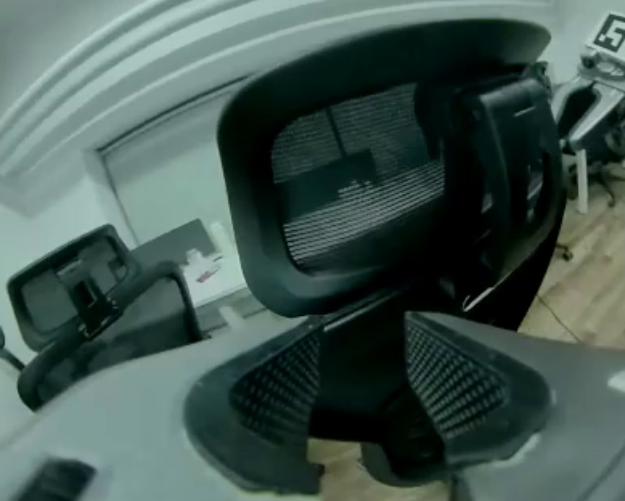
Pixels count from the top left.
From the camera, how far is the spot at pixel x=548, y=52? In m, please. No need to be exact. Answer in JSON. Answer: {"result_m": 1.2}
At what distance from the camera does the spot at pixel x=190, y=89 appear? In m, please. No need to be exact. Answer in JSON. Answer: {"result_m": 1.3}
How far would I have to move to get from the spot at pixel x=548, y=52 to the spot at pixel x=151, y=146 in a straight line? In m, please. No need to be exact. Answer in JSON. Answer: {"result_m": 3.7}
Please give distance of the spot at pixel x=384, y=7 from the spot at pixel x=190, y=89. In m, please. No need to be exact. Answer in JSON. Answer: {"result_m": 1.5}
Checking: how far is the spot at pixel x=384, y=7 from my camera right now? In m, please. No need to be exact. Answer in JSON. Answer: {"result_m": 1.1}
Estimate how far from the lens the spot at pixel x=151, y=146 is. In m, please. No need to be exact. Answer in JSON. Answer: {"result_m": 1.5}
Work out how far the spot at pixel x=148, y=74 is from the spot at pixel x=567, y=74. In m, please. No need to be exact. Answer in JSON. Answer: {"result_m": 3.8}
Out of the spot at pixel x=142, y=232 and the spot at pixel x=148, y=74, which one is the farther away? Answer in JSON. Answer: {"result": "spot at pixel x=142, y=232"}
